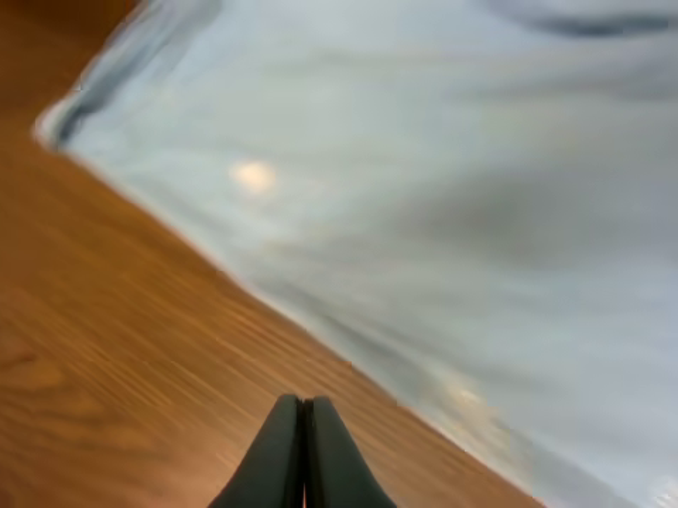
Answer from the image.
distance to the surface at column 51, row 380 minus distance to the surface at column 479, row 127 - 5 cm.
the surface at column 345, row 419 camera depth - 20 cm.
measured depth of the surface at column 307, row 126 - 20 cm.
